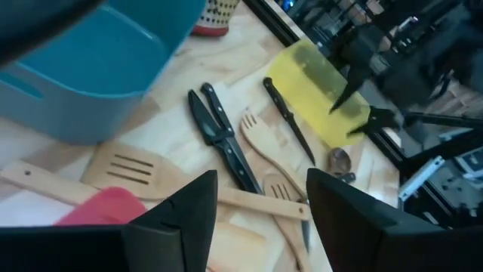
> The black-handled steel knife at (287, 115) — how far ahead of the fingertips along the approach axis in cm?
40.7 centimetres
> distance left right from fingers to the black-handled steel knife at (287, 115) in cm?
8.3 centimetres to the right
